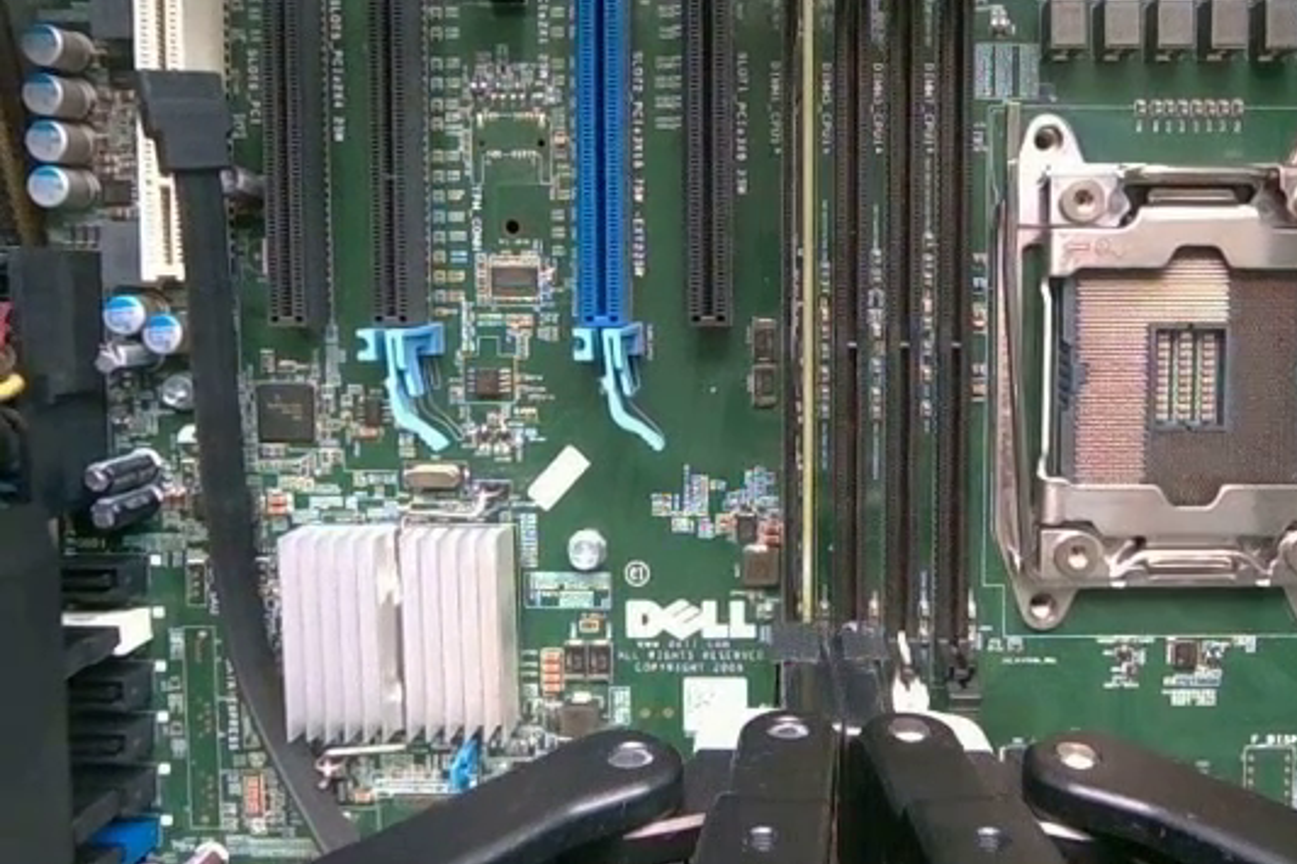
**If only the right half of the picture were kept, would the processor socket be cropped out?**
no

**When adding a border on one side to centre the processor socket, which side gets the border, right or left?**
right

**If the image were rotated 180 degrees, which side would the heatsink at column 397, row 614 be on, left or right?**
right

